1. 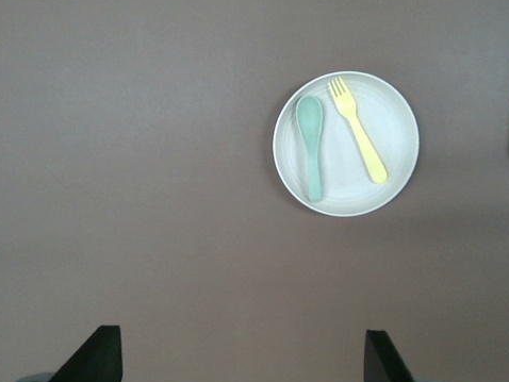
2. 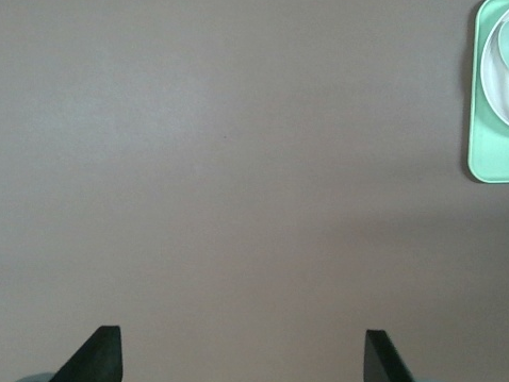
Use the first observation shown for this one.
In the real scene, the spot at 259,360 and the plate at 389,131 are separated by 40.4cm, point to point.
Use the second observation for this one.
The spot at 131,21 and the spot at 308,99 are 27.6cm apart.
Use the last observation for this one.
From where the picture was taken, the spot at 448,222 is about 61.4cm away.
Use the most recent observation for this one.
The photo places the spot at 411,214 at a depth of 61.5cm.
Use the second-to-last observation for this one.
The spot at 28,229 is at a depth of 64.6cm.
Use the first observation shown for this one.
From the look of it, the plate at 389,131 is 57.6cm from the camera.
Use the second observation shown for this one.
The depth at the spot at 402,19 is 58.1cm.
